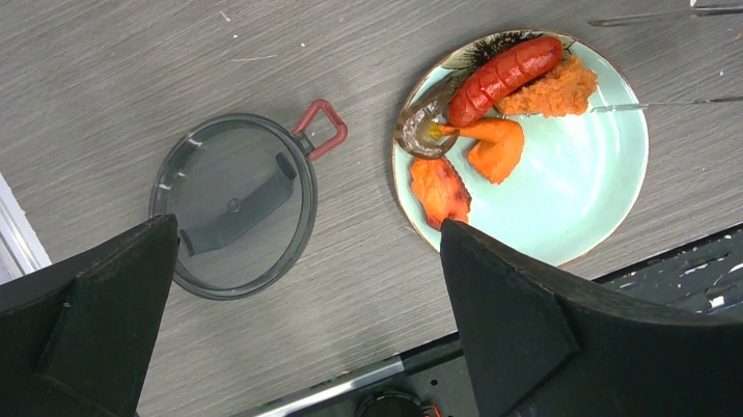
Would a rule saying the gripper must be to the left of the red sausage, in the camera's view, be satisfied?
Yes.
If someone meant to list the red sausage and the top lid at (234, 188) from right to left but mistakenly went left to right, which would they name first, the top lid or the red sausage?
The top lid.
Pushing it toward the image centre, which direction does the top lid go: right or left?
Right.
